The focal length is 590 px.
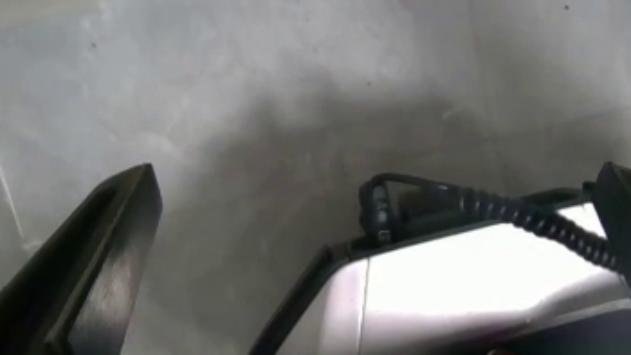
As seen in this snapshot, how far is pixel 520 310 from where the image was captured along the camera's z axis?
18.00 inches

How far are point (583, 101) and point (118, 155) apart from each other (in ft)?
1.76

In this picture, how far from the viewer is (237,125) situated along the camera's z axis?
65.2 centimetres

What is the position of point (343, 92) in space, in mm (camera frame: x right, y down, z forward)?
(31, -92, 657)

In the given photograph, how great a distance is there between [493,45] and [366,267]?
1.175 ft

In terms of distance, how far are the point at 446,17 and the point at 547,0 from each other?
0.12 m

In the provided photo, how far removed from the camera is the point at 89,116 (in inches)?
24.97

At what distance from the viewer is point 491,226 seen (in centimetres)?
43.6

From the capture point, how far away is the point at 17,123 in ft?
2.06

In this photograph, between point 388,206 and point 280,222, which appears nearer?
point 388,206

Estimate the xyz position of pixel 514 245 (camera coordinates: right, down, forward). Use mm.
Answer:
(152, 53, 441)

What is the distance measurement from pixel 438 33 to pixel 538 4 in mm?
119

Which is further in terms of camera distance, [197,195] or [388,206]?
[197,195]

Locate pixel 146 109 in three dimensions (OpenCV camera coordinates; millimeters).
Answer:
(-179, -72, 638)

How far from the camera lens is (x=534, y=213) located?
17.20 inches

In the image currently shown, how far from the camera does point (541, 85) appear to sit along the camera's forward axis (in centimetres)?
68.1

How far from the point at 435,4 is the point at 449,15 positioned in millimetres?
20

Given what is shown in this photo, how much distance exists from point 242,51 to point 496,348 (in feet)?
1.29

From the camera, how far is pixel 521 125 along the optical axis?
68.8 cm

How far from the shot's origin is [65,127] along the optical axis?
63.4cm
